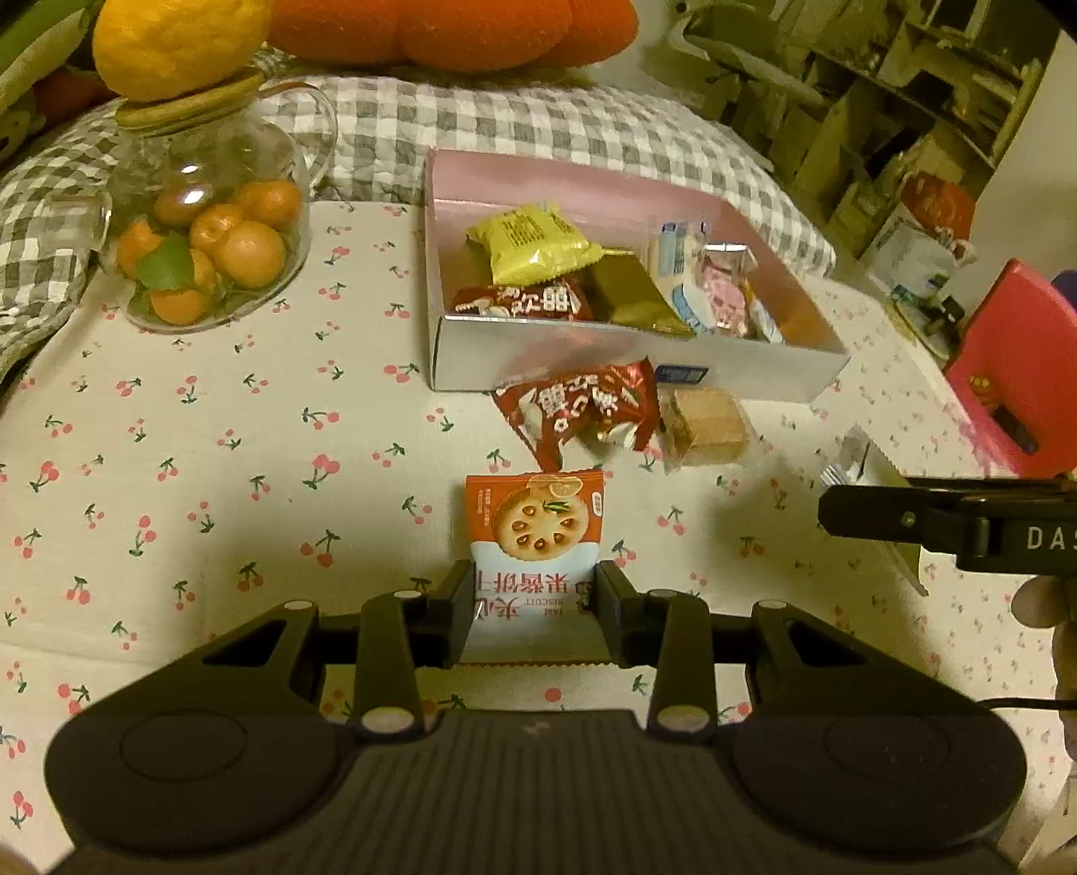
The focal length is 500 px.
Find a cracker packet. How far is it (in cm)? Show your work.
Pixel: (532, 527)
Endpoints: (530, 474), (535, 661)
Span in the image = √((535 - 530)² + (661 - 474)²) = 187 px
Real span ≈ 6.2 cm
Distance from the camera = focal length · real span / span in the image = 500 · 6.2 / 187 = 16.6 cm
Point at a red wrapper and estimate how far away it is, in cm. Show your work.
Pixel: (547, 414)
Endpoints: (516, 431), (657, 402)
Span in the image = √((657 - 516)² + (431 - 402)²) = 144 px
Real span ≈ 6.5 cm
Distance from the camera = focal length · real span / span in the image = 500 · 6.5 / 144 = 22.6 cm
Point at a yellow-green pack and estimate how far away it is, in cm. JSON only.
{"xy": [532, 244], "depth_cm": 25.0}
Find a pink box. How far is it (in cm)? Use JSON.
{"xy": [476, 353], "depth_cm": 21.5}
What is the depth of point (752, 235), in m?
0.344
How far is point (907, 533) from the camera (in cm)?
12.4
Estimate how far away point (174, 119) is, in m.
0.143
